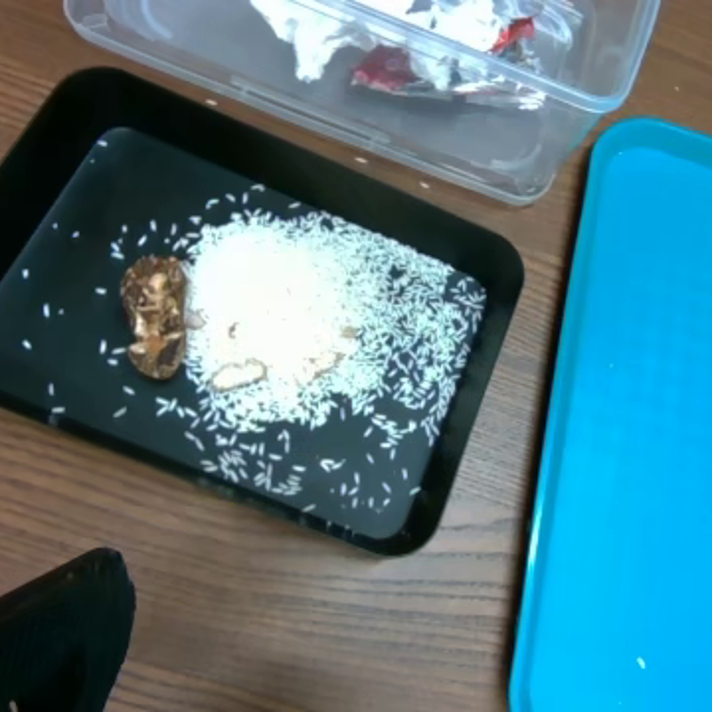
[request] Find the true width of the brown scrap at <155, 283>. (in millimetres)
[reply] 28 mm
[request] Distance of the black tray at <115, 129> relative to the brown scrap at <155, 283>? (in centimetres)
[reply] 11.4 cm
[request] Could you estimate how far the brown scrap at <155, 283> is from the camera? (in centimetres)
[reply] 32.6 cm
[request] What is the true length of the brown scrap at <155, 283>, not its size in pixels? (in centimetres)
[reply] 6.2 cm
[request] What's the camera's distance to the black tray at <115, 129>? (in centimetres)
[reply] 37.1 cm
